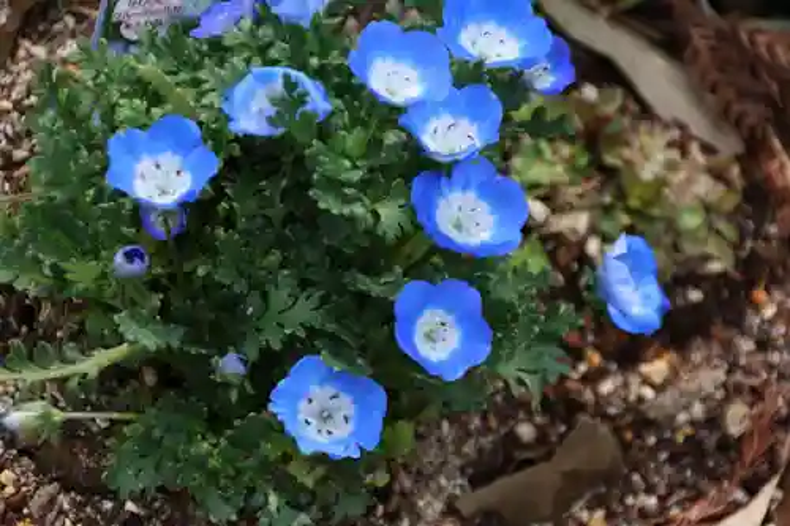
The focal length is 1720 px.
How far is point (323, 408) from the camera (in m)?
0.416
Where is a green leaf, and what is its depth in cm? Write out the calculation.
Location: (147, 330)
Edges: (116, 321), (180, 341)
Size in the image = sqrt((180 - 116)**2 + (341 - 321)**2) = 67 px
Actual size ~ 1.6 cm
Distance from the camera = focal length * actual size / size in the image = 1720 * 1.6 / 67 = 41.1 cm
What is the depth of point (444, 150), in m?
0.409
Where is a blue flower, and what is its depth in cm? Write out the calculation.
Location: (329, 409)
Edges: (275, 387), (381, 428)
Size in the image = sqrt((381 - 275)**2 + (428 - 387)**2) = 114 px
Actual size ~ 2.7 cm
Distance from the camera = focal length * actual size / size in the image = 1720 * 2.7 / 114 = 40.7 cm
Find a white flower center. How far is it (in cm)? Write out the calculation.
Location: (161, 179)
Edges: (133, 182), (190, 176)
Size in the image = sqrt((190 - 133)**2 + (182 - 176)**2) = 57 px
Actual size ~ 1.4 cm
Distance from the camera = focal length * actual size / size in the image = 1720 * 1.4 / 57 = 42.2 cm
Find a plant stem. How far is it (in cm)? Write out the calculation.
Location: (98, 416)
Edges: (62, 414), (136, 416)
Size in the image = sqrt((136 - 62)**2 + (416 - 414)**2) = 74 px
Actual size ~ 1.9 cm
Distance from the camera = focal length * actual size / size in the image = 1720 * 1.9 / 74 = 44.2 cm
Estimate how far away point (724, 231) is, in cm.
54.3
